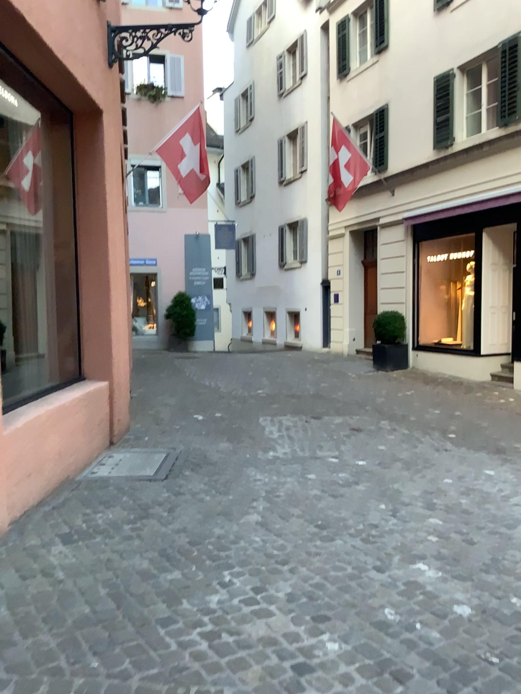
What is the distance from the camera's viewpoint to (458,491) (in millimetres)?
4633

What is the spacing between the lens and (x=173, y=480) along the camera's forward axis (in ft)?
14.7

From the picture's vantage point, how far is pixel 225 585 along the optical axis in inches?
110

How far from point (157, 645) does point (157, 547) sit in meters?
0.95

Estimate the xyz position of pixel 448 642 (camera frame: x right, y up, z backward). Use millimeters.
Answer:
(779, -1255, -2393)

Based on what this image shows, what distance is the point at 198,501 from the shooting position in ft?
13.1

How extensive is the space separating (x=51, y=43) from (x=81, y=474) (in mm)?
3274

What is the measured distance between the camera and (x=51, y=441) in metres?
4.15

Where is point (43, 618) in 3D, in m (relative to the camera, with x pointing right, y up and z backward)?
(-0.90, -1.16, -2.41)

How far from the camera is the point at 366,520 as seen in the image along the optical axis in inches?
149

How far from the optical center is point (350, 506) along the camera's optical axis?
403 cm

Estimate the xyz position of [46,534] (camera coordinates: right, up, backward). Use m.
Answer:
(-1.23, -1.12, -3.32)

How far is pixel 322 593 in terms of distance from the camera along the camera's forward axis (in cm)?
275

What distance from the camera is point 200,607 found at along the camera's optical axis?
2.57 m

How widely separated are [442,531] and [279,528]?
1064mm
